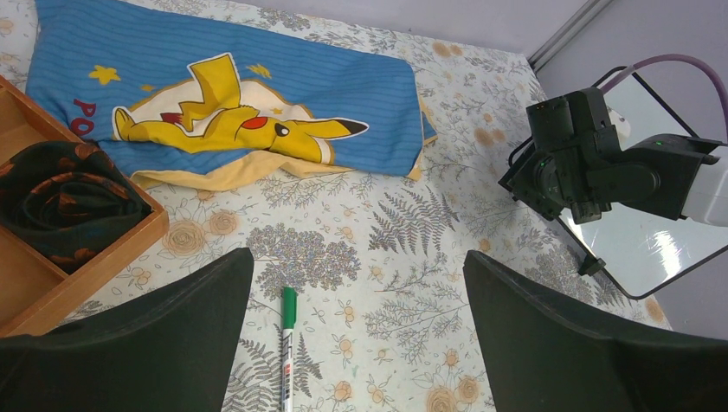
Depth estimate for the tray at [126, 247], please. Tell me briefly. About 31.3 centimeters from the camera.
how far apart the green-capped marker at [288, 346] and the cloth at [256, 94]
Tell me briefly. About 30.3 centimeters, straight-line.
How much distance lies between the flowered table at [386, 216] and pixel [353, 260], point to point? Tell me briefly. Straight line: 7.9 centimeters.
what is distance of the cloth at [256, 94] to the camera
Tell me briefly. Around 46.8 centimeters.
